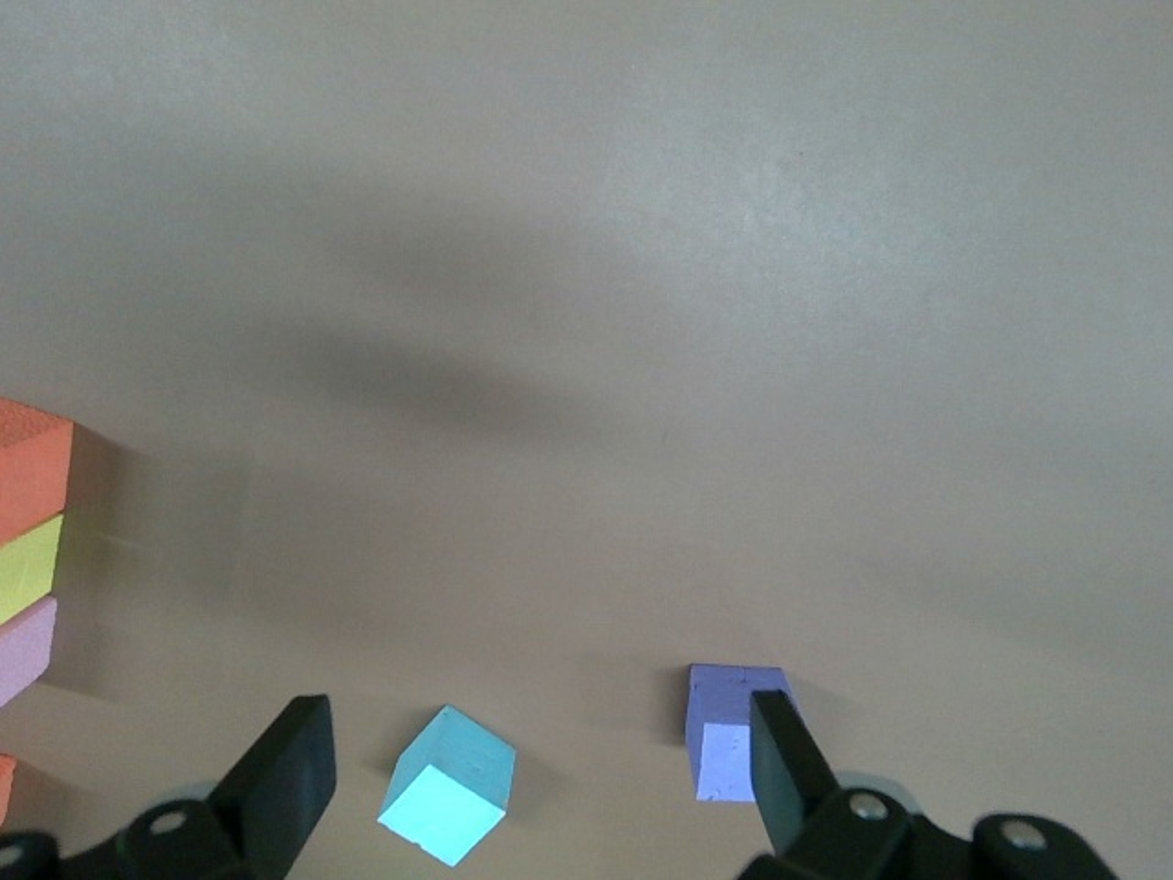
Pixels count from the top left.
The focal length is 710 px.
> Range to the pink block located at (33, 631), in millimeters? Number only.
455
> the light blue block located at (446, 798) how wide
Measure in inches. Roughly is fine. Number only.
3
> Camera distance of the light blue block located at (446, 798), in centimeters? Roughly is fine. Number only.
44
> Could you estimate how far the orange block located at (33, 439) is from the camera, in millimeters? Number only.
404
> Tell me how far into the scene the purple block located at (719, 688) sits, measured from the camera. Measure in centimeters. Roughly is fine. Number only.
46
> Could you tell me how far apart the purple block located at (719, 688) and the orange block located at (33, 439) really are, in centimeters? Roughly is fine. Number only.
44
